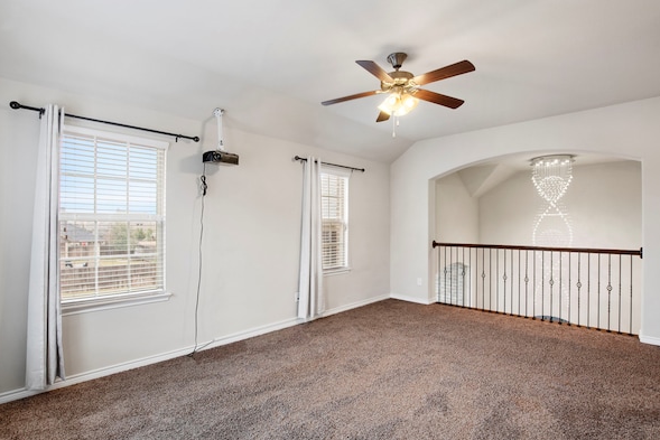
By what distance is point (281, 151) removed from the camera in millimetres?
4354

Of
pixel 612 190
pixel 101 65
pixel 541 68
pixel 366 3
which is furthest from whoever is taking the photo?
pixel 612 190

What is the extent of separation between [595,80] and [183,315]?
4680 mm

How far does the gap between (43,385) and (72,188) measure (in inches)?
60.4

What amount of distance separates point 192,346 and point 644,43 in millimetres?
4765

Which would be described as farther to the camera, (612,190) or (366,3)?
(612,190)

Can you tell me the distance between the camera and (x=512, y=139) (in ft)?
15.6

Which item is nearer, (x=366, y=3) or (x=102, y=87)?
(x=366, y=3)

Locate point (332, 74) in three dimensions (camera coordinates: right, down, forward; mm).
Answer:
(17, -1356, 3171)

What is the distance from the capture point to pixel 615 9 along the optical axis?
229cm

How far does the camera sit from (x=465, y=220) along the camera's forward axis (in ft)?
27.1

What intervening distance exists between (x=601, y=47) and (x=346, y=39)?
79.9 inches

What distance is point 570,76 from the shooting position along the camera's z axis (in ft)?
10.8

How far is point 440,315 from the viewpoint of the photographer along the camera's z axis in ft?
16.3

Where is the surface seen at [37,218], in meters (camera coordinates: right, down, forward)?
(-2.21, -0.01, 2.49)

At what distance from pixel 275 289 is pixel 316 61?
270 centimetres

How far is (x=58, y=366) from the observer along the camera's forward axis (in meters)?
2.59

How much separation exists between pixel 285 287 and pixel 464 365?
7.37 ft

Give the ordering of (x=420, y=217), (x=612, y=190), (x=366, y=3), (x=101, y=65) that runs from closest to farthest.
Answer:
(x=366, y=3) → (x=101, y=65) → (x=420, y=217) → (x=612, y=190)

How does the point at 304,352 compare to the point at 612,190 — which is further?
the point at 612,190

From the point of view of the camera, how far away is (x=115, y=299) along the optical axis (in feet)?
9.69

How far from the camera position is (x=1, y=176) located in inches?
96.3

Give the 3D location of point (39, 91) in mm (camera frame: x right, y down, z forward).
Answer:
(-2295, -1018, 2608)
